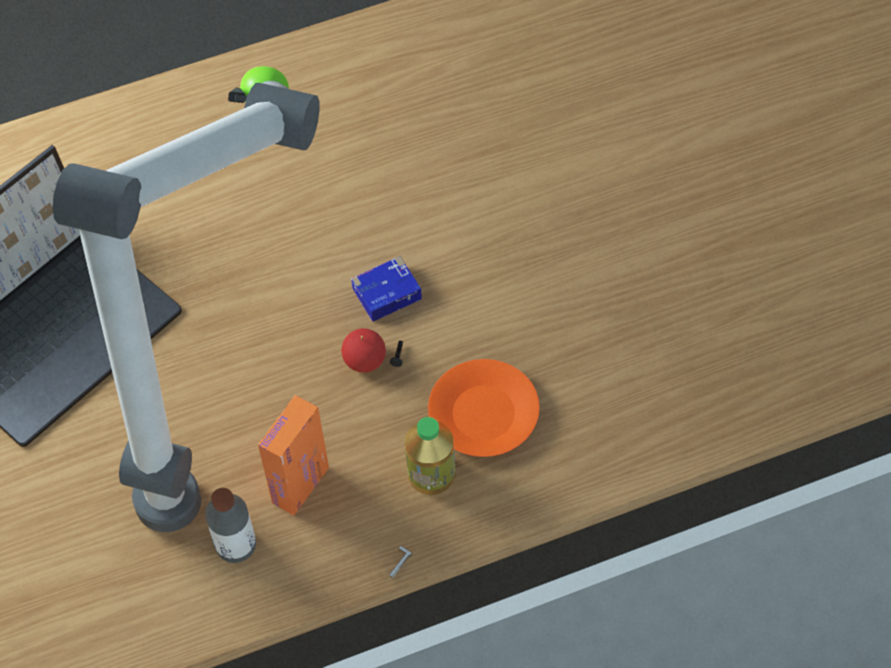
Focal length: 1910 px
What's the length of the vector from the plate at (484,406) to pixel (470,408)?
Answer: 0.02 m
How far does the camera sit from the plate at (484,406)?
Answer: 2.78 m
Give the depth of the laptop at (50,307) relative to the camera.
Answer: 2.88 m
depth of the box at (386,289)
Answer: 2.85 m
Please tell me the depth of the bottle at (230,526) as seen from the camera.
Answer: 2.57 m
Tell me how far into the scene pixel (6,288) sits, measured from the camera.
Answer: 2.87 m
